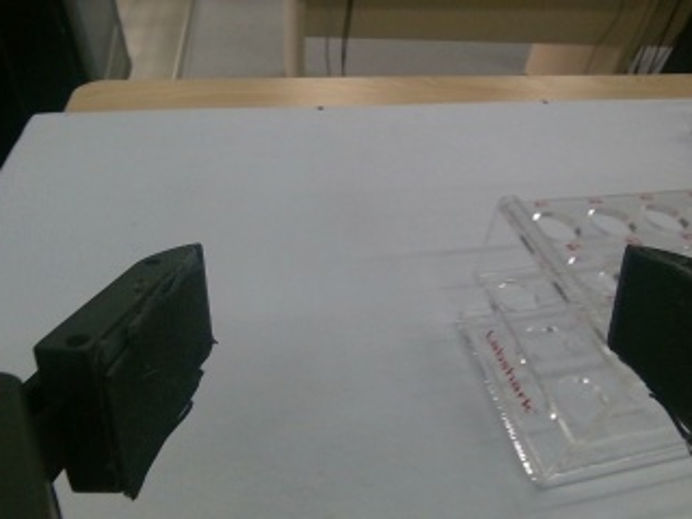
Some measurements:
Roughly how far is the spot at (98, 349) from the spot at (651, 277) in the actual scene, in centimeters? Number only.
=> 9.4
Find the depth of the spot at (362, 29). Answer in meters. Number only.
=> 1.441
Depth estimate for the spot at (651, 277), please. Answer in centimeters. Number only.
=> 8.7
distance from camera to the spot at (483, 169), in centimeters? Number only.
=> 32.0
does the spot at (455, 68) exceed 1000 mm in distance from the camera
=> yes
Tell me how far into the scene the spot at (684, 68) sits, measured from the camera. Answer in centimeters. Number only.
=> 130.8
